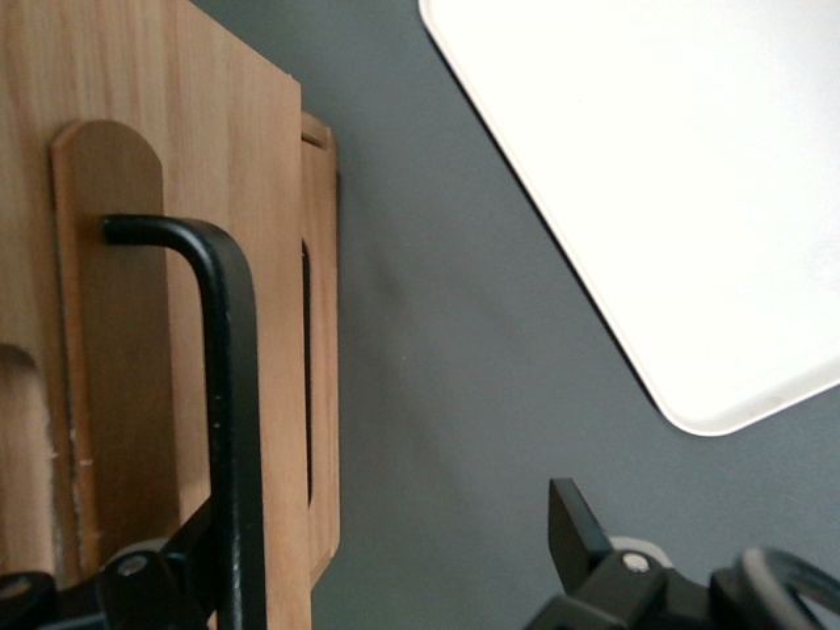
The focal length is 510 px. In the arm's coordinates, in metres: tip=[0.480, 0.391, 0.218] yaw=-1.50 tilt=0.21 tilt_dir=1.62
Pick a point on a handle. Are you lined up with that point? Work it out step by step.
Handle: pixel (234, 395)
Where the gripper would land: (481, 346)
Offset right in the image ≈ -0.024 m
Offset up in the image ≈ 0.040 m (measured in the arm's xy plane; from this camera angle, the point appears below the landing spot)
Image right, in the arm's axes = (cos(yaw), sin(yaw)) = (cos(-1.50), sin(-1.50)) = (0.071, -0.997)
Image up, in the arm's axes = (-sin(yaw), cos(yaw)) = (0.997, 0.071)
Move = offset right · image right + offset up · image up = -0.024 · (0.071, -0.997) + 0.040 · (0.997, 0.071) = (0.038, 0.027) m
Goal = tip + move = (0.480, 0.391) + (0.038, 0.027) = (0.518, 0.418) m
Distance to move = √(0.038² + 0.027²) = 0.047 m
Lined up (within 0.02 m)? 0.047 ≥ 0.02, so no
